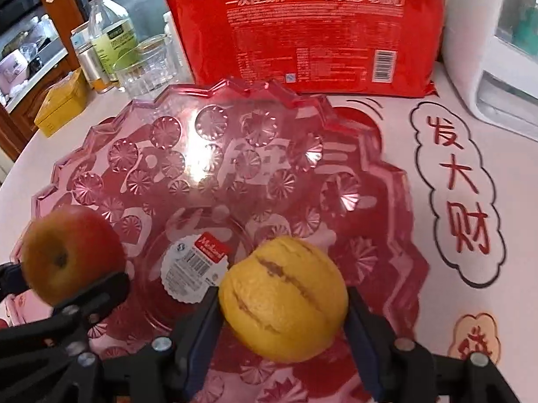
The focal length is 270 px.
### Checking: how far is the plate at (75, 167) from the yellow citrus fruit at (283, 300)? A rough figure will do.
21 centimetres.

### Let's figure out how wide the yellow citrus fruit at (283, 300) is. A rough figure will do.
5 centimetres.

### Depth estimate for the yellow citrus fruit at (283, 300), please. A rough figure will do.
9 centimetres.

